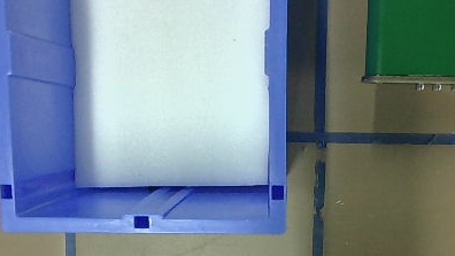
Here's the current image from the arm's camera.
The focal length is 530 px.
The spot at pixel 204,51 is 3.1 centimetres above the tabletop.
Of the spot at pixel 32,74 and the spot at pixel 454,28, the spot at pixel 32,74 is higher.
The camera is 49.9 centimetres above the tabletop.
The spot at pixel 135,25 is 3.3 centimetres above the tabletop.
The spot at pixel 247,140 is 3.3 centimetres above the tabletop.
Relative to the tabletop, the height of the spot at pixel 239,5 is 3.0 centimetres.
